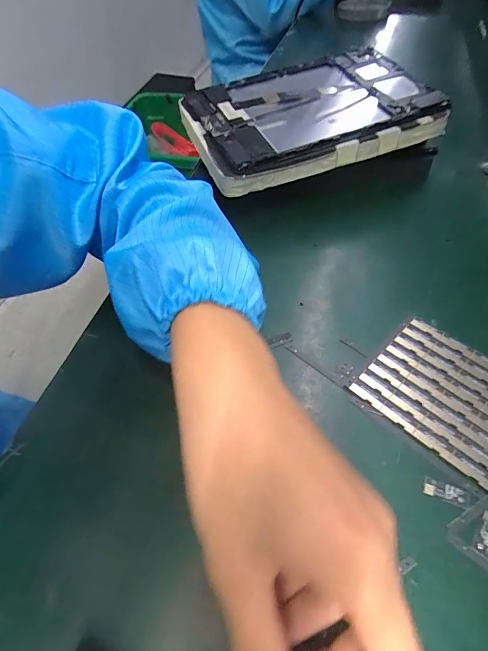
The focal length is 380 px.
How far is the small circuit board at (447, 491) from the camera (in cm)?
23.1
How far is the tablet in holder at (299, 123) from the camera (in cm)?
43.2
